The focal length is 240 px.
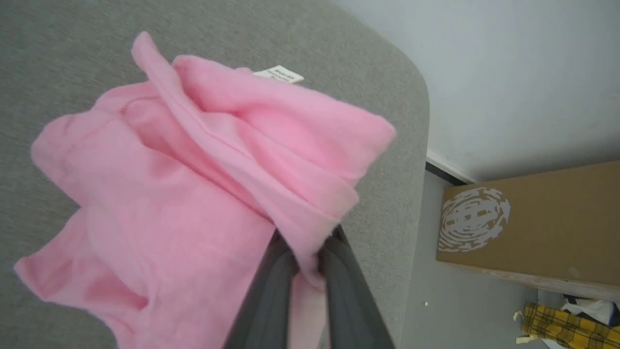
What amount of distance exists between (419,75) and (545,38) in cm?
20.2

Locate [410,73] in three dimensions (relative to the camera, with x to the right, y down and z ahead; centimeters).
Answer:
(14.7, -14.2, 34.1)

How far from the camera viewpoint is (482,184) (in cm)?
71.3

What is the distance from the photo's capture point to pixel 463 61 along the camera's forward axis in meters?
0.423

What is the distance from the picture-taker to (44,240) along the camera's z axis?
13.9 cm

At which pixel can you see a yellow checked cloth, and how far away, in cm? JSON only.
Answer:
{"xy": [566, 327], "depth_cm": 63.3}

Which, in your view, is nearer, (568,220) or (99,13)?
(99,13)

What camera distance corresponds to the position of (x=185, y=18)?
8.06 inches

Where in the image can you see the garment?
(193, 184)

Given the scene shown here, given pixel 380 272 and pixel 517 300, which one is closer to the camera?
pixel 380 272

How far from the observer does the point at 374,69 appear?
0.993 feet

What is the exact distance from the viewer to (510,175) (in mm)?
700

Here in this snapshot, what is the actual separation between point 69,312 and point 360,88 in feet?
1.022

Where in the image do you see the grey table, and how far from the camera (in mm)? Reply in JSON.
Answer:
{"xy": [397, 160], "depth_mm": 276}

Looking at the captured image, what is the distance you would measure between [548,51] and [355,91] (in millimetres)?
350

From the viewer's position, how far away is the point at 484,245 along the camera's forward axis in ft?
2.087

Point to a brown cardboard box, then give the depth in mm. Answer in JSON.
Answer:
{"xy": [533, 222], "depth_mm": 552}

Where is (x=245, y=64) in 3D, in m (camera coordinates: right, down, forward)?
(-0.057, -0.099, 0.219)

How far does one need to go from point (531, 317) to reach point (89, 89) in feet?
3.832

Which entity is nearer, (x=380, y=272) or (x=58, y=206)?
(x=58, y=206)

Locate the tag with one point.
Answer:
(279, 74)

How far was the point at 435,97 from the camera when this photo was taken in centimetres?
51.6
